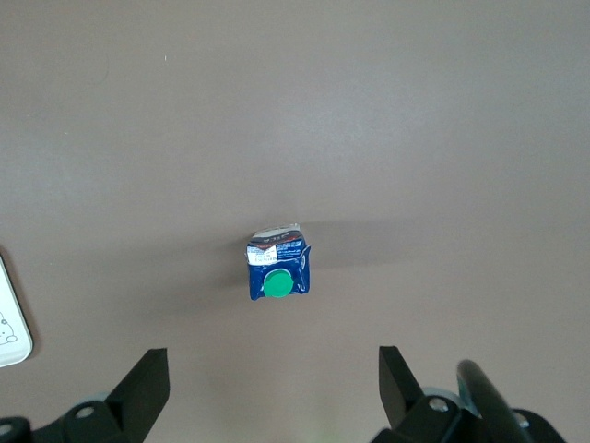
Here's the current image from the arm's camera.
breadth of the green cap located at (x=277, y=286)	0.03 meters
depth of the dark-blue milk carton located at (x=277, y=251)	0.40 meters
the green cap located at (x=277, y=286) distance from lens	0.41 meters
